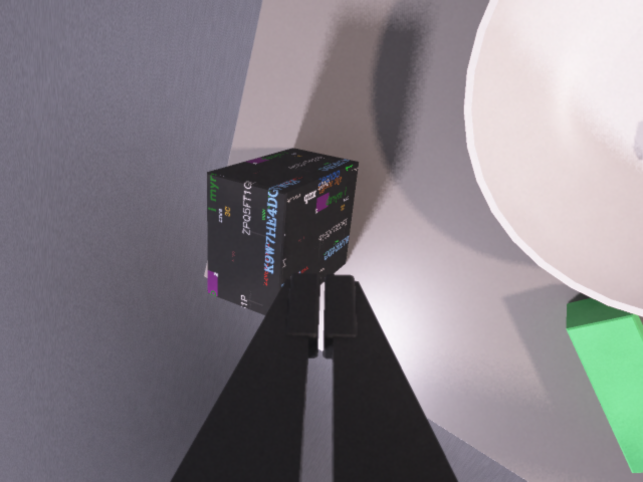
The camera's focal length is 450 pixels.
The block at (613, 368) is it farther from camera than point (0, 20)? No
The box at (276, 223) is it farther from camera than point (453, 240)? No
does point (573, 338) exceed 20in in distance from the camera No
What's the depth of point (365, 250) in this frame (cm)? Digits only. 29.7
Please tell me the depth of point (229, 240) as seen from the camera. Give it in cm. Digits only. 23.4
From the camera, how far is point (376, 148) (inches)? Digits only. 10.7
